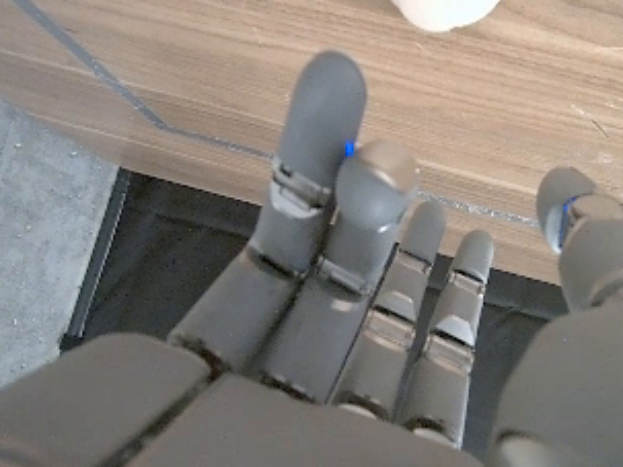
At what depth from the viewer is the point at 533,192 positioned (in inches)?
13.97

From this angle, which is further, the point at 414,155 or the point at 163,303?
the point at 163,303

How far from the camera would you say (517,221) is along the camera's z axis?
434 mm

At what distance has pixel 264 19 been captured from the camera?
0.274 meters

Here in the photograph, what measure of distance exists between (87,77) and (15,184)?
28.5 cm

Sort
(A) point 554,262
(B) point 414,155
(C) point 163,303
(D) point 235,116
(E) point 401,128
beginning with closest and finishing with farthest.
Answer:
(E) point 401,128
(B) point 414,155
(D) point 235,116
(A) point 554,262
(C) point 163,303

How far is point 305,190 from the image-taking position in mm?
112

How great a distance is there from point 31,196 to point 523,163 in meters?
0.636

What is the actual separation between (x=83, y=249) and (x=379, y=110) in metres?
0.630

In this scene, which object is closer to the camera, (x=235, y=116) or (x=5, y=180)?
(x=235, y=116)

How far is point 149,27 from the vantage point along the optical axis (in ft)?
1.082

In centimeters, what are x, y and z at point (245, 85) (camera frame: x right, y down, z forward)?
(-4.3, -9.6, 36.2)

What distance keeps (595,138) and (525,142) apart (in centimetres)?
4.4

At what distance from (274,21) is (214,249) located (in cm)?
52.6

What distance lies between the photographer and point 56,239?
0.752 meters

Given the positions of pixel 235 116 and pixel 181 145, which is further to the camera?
pixel 181 145

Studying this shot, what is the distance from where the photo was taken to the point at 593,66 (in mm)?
205

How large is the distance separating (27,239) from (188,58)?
0.472m

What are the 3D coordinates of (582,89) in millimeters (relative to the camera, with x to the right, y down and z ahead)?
(139, -68, 222)

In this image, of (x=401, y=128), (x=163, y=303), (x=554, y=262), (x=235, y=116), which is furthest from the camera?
(x=163, y=303)

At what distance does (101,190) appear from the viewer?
32.07 inches

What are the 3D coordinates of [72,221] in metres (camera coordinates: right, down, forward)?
(-0.343, -0.010, 0.772)

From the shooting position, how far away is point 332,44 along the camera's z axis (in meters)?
0.270
